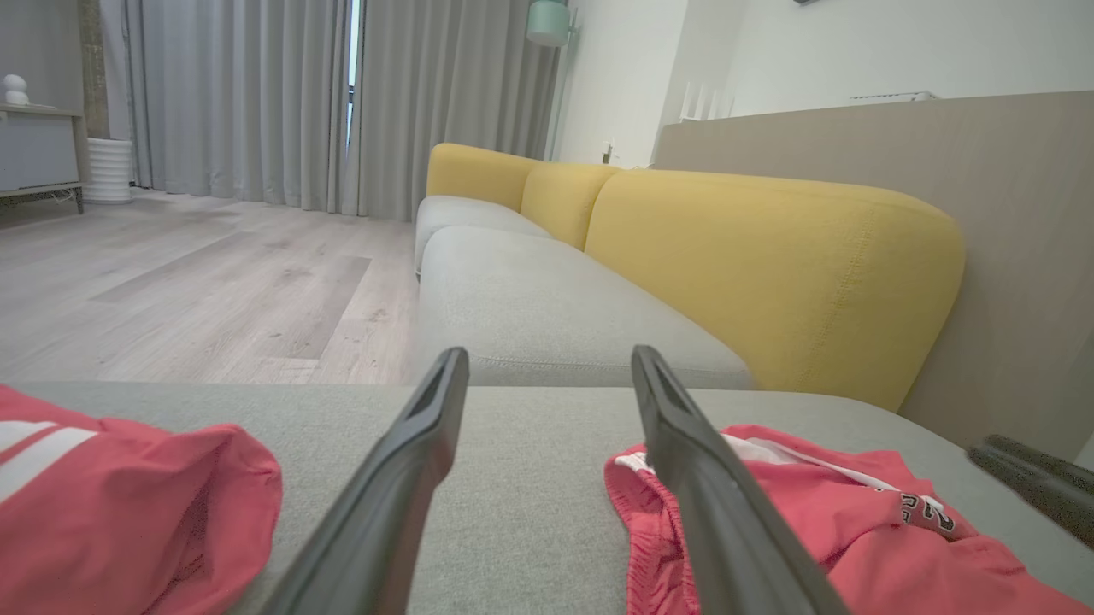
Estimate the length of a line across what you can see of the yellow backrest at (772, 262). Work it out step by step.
Actual size ≈ 41.2 cm
Endpoints: (753, 376), (787, 179)
Apparent size = sqrt((787 - 753)^2 + (376 - 179)^2) = 200 px
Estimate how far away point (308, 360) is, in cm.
111.9
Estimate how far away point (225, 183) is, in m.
2.932
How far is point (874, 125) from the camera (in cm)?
92.9
